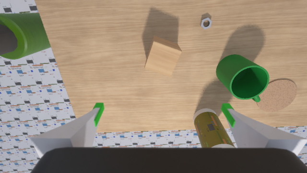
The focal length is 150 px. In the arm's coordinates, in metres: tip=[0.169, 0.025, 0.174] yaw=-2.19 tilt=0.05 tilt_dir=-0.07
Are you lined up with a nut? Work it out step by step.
Nut: at (207, 25)
Where the gripper would land: (160, 58)
Offset right in the image: about 0.095 m
Offset up in the image: about 0.052 m
Image right, in the arm's axes = (cos(yaw), sin(yaw)) = (cos(-2.19), sin(-2.19)) = (-0.580, -0.814)
Image up, in the arm's axes = (-sin(yaw), cos(yaw)) = (0.814, -0.580)
Move = offset right * image right + offset up * image up = 0.095 * (-0.580, -0.814) + 0.052 * (0.814, -0.580) = (-0.013, -0.107) m
Target = tip + move = (0.169, 0.025) + (-0.013, -0.107) = (0.156, -0.082) m
Distance to move = sqrt((-0.013)^2 + (-0.107)^2) = 0.108 m
Lined up (within 0.02 m)? 0.108 >= 0.02, so no
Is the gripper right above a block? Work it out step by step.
Block: at (162, 56)
Where the gripper would land: (160, 58)
Offset right in the image: about 0.005 m
Offset up in the image: about 0.003 m
Image right, in the arm's axes = (cos(yaw), sin(yaw)) = (cos(-2.19), sin(-2.19)) = (-0.580, -0.814)
Image up, in the arm's axes = (-sin(yaw), cos(yaw)) = (0.814, -0.580)
Move = offset right * image right + offset up * image up = 0.005 * (-0.580, -0.814) + 0.003 * (0.814, -0.580) = (0.000, -0.006) m
Target = tip + move = (0.169, 0.025) + (0.000, -0.006) = (0.169, 0.019) m
Distance to move = sqrt(0.000^2 + (-0.006)^2) = 0.006 m
Lined up (within 0.02 m)? 0.006 < 0.02, so yes
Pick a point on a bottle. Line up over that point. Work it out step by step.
Bottle: at (211, 129)
Where the gripper would land: (160, 58)
Offset right in the image: about 0.114 m
Offset up in the image: about -0.151 m
Image right, in the arm's axes = (cos(yaw), sin(yaw)) = (cos(-2.19), sin(-2.19)) = (-0.580, -0.814)
Image up, in the arm's axes = (-sin(yaw), cos(yaw)) = (0.814, -0.580)
Move = offset right * image right + offset up * image up = 0.114 * (-0.580, -0.814) + (-0.151) * (0.814, -0.580) = (-0.189, -0.005) m
Target = tip + move = (0.169, 0.025) + (-0.189, -0.005) = (-0.020, 0.020) m
Distance to move = sqrt((-0.189)^2 + (-0.005)^2) = 0.189 m
Lined up to begin with (within 0.02 m)? 0.189 >= 0.02, so no
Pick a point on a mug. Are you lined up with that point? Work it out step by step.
Mug: at (244, 80)
Where the gripper would land: (160, 58)
Offset right in the image: about 0.191 m
Offset up in the image: about -0.059 m
Image right, in the arm's axes = (cos(yaw), sin(yaw)) = (cos(-2.19), sin(-2.19)) = (-0.580, -0.814)
Image up, in the arm's axes = (-sin(yaw), cos(yaw)) = (0.814, -0.580)
Move = offset right * image right + offset up * image up = 0.191 * (-0.580, -0.814) + (-0.059) * (0.814, -0.580) = (-0.159, -0.121) m
Target = tip + move = (0.169, 0.025) + (-0.159, -0.121) = (0.010, -0.096) m
Distance to move = sqrt((-0.159)^2 + (-0.121)^2) = 0.200 m
Lined up (within 0.02 m)? 0.200 >= 0.02, so no
